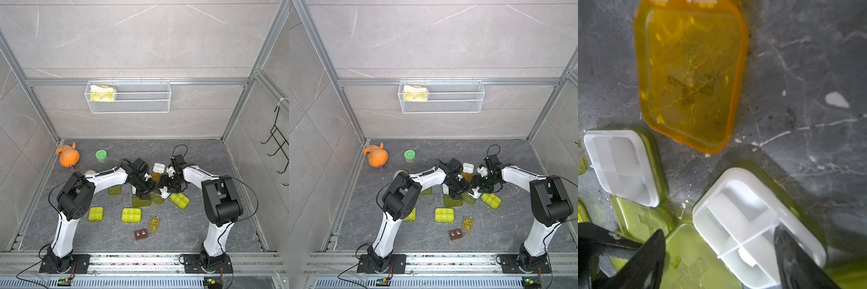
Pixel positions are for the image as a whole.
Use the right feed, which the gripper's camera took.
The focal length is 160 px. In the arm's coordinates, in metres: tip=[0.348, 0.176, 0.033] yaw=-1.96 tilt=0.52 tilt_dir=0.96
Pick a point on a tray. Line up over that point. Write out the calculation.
Tray: at (746, 220)
Going straight down, the gripper lands at: (730, 226)
Error right in the image ~ 0.007 m
Error up in the image ~ 0.002 m
Image right, in the arm's axes = (cos(yaw), sin(yaw)) = (cos(-1.96), sin(-1.96)) = (-0.379, -0.925)
Image up, in the arm's axes = (-sin(yaw), cos(yaw)) = (0.925, -0.379)
Move = error right * image right + error up * image up = 0.007 * (-0.379, -0.925) + 0.002 * (0.925, -0.379) = (-0.001, -0.007) m
Goal = tip + move = (0.348, 0.176) + (-0.001, -0.007) = (0.347, 0.169) m
Distance to move = sqrt((-0.001)**2 + (-0.007)**2) = 0.007 m
Lined up already (within 0.02 m)? 0.007 < 0.02, so yes
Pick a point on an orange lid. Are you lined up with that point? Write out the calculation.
Orange lid: at (690, 82)
Going straight down, the gripper lands at: (730, 226)
Error right in the image ~ -0.036 m
Error up in the image ~ 0.079 m
Image right, in the arm's axes = (cos(yaw), sin(yaw)) = (cos(-1.96), sin(-1.96)) = (-0.379, -0.925)
Image up, in the arm's axes = (-sin(yaw), cos(yaw)) = (0.925, -0.379)
Move = error right * image right + error up * image up = -0.036 * (-0.379, -0.925) + 0.079 * (0.925, -0.379) = (0.087, 0.003) m
Goal = tip + move = (0.348, 0.176) + (0.087, 0.003) = (0.435, 0.179) m
Distance to move = sqrt(0.087**2 + 0.003**2) = 0.087 m
Lined up (within 0.02 m)? 0.087 >= 0.02, so no
